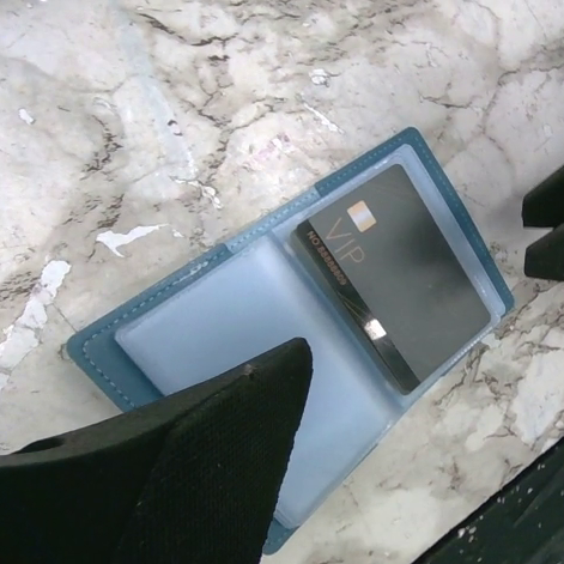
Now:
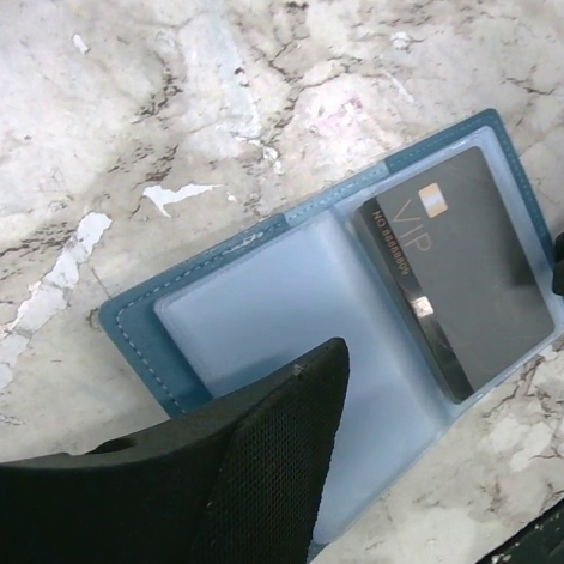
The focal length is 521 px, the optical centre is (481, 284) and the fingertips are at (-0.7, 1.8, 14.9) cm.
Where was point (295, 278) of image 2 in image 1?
[241, 298]
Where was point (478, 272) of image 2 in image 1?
[411, 275]
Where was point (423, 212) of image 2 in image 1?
[353, 228]
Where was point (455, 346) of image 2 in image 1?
[398, 343]
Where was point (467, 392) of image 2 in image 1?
[414, 383]
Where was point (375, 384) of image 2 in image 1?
[325, 384]
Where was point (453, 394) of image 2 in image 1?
[401, 386]
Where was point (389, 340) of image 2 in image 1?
[335, 344]
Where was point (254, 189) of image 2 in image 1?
[197, 224]
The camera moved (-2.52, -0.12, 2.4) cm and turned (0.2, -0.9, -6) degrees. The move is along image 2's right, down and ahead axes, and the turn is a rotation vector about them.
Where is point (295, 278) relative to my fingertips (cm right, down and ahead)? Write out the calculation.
Same point in image 1: (241, 298)
Lens distortion: small
With the camera's turn undone = (241, 298) rotated by (-0.2, 0.9, 6) degrees = (251, 275)
Shift in x = 251 - 295 = -44 px
Pixels from centre = 251 - 481 = -230 px
Depth = (focal length · move right - pixels from centre · move ahead) / shift = (521 · (-2.52) - (-230) · 2.4) / (-44) = (-1312.92 - (-552)) / (-44) = -760.92 / (-44) = 17.3 cm
Right of the camera = (x - centre x) · depth / focal length = (295 - 481) · 17.3 / 521 = -6.2 cm
Down from the camera = (y - centre y) · depth / focal length = (278 - 284) · 17.3 / 521 = -0.2 cm
Offset = (right, down, depth) - fingertips = (-6.2, -0.2, 17.3) - (-0.7, 1.8, 14.9) = (-5.5, -2.0, 2.4) cm
If I closed now, would that point be between the fingertips? no
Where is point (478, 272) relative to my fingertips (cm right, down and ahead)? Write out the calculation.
Same point in image 1: (411, 275)
Lens distortion: small
With the camera's turn undone = (411, 275) rotated by (-0.2, 0.9, 6) degrees = (421, 270)
Shift in x = 421 - 478 = -57 px
Pixels from centre = 421 - 481 = -60 px
Depth = (focal length · move right - pixels from centre · move ahead) / shift = (521 · (-2.52) - (-60) · 2.4) / (-57) = (-1312.92 - (-144)) / (-57) = -1168.92 / (-57) = 20.5 cm
Right of the camera = (x - centre x) · depth / focal length = (478 - 481) · 20.5 / 521 = -0.1 cm
Down from the camera = (y - centre y) · depth / focal length = (272 - 284) · 20.5 / 521 = -0.5 cm
Offset = (right, down, depth) - fingertips = (-0.1, -0.5, 20.5) - (-0.7, 1.8, 14.9) = (0.6, -2.3, 5.6) cm
If I closed now, would that point be between the fingertips? no
